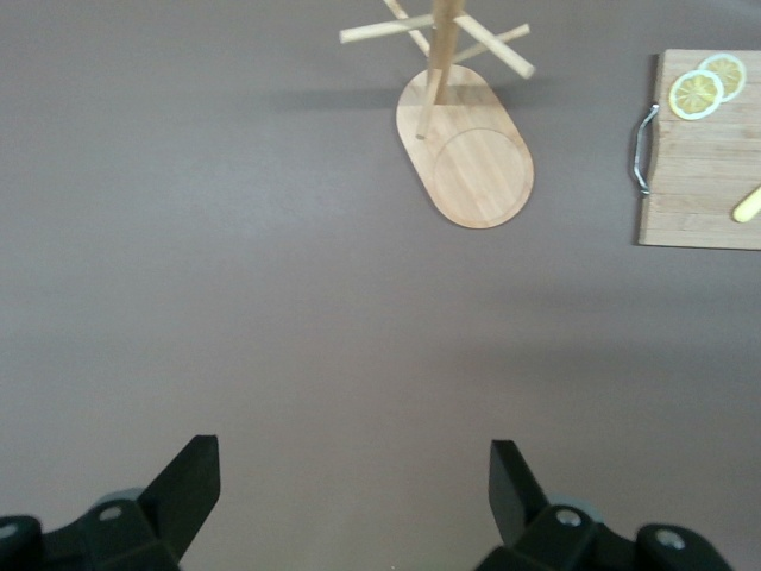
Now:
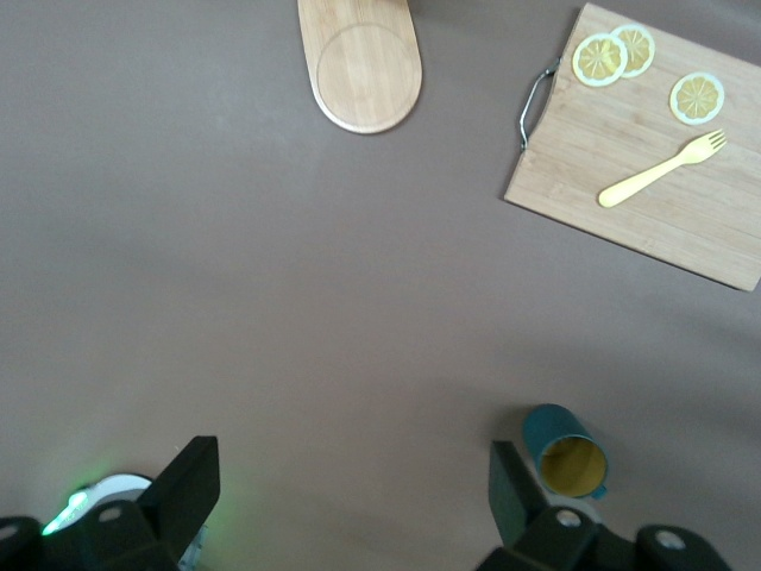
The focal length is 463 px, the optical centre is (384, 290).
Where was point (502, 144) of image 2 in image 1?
[621, 196]
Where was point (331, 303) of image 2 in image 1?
[505, 389]
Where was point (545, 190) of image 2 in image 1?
[679, 225]
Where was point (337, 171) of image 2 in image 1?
[476, 268]
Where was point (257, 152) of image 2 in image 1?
[397, 274]
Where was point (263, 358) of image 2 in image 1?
[454, 459]
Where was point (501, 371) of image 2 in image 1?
[685, 402]
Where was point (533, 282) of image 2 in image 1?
[690, 310]
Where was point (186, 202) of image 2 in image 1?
[342, 339]
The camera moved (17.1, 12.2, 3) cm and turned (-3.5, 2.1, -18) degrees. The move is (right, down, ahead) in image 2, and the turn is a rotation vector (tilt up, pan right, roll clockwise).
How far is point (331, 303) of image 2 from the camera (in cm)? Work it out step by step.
Match in image 1: (505, 389)
Lens distortion: small
With the camera's turn undone = (505, 389) rotated by (3.5, -2.1, 18) degrees = (455, 389)
Shift in x = 455 - 331 = 124 px
Pixels from centre = 455 - 384 = 71 px
Depth = (focal length * move right - pixels from centre * move ahead) / shift = (463 * 17.1 - 71 * 3) / 124 = (7917.3 - 213) / 124 = 7704.3 / 124 = 62.1 cm
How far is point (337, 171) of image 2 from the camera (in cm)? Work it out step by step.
Match in image 1: (476, 268)
Lens distortion: small
With the camera's turn undone = (476, 268) rotated by (3.5, -2.1, 18) degrees = (466, 267)
Shift in x = 466 - 337 = 129 px
Pixels from centre = 466 - 384 = 82 px
Depth = (focal length * move right - pixels from centre * move ahead) / shift = (463 * 17.1 - 82 * 3) / 129 = (7917.3 - 246) / 129 = 7671.3 / 129 = 59.5 cm
